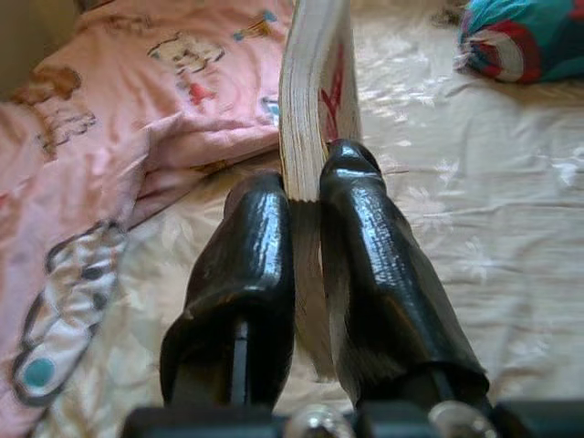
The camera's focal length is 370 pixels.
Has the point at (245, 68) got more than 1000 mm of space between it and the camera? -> No
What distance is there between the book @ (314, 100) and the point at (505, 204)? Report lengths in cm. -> 53.1 cm
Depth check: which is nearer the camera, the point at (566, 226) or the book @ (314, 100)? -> The book @ (314, 100)
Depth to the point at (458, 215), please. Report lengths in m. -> 0.514 m
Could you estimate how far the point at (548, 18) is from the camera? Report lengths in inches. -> 25.6 in
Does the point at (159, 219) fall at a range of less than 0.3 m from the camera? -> No
